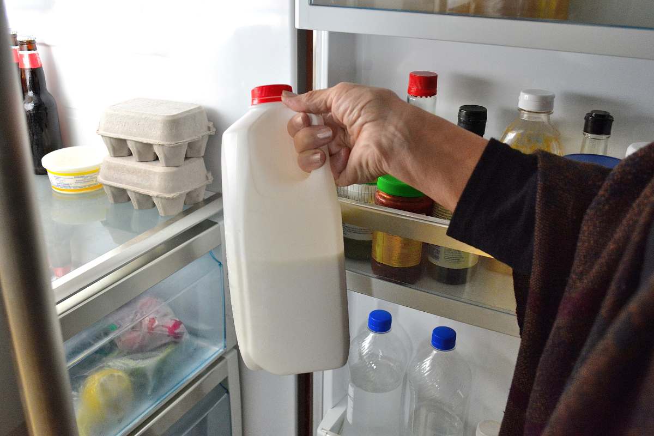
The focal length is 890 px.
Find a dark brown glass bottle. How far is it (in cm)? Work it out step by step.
Position in the image: (38, 104)
Edge pixels: (27, 36), (46, 173)
Span in the image = sqrt((46 - 27)^2 + (173 - 36)^2) = 138 px
True span: about 20.1 cm
Depth = focal length * true span / span in the image = 890 * 20.1 / 138 = 129.6 cm
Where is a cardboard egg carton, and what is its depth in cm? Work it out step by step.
Position in the image: (156, 131)
Edge pixels: (98, 128), (215, 132)
Span in the image = sqrt((215 - 98)^2 + (132 - 128)^2) = 117 px
True span: about 15.2 cm
Depth = focal length * true span / span in the image = 890 * 15.2 / 117 = 115.6 cm
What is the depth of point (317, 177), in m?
0.926
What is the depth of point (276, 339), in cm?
95.9
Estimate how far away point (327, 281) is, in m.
0.948
